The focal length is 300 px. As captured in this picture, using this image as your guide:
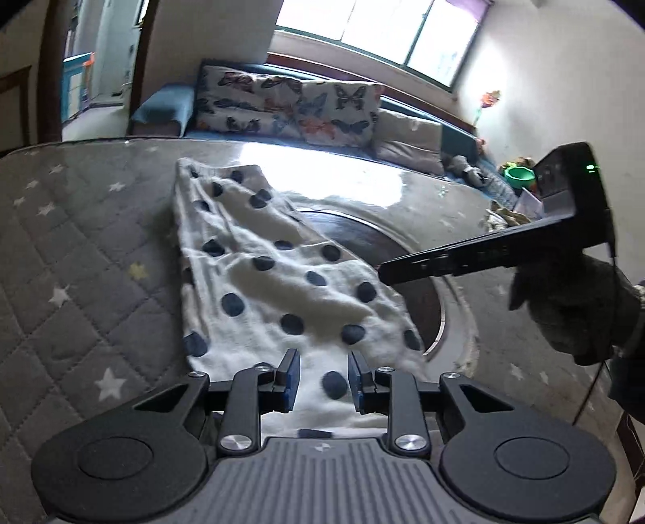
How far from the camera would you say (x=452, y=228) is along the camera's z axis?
49.4 centimetres

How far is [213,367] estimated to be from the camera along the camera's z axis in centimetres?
17.2

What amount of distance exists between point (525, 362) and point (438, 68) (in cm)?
320.5

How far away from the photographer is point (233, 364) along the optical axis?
0.181 metres

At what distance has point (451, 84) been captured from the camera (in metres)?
2.453

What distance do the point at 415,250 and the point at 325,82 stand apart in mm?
1612

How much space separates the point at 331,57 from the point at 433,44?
1117mm

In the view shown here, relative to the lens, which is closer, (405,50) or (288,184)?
(288,184)

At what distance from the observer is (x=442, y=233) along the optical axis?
0.458 m

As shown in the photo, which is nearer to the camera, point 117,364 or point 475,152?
point 117,364

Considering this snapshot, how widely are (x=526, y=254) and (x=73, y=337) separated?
316 mm

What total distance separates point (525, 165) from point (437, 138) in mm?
797

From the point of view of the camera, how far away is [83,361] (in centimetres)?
15.0

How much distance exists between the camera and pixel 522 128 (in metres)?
1.842

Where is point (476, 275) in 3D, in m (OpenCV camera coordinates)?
(0.224, -0.012, 0.400)

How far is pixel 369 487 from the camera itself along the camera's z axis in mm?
48

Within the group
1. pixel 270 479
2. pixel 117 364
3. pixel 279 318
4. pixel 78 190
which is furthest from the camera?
pixel 78 190

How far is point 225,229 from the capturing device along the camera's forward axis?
26.9 cm

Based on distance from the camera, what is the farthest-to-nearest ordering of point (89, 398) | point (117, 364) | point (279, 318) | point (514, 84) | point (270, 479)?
1. point (514, 84)
2. point (279, 318)
3. point (117, 364)
4. point (89, 398)
5. point (270, 479)

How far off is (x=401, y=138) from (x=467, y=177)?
0.657 metres

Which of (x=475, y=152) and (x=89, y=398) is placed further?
(x=475, y=152)

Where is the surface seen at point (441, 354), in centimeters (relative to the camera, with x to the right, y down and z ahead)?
(11.3, 6.8, 26.7)

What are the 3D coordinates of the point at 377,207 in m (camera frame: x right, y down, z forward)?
(0.082, -0.116, 0.445)
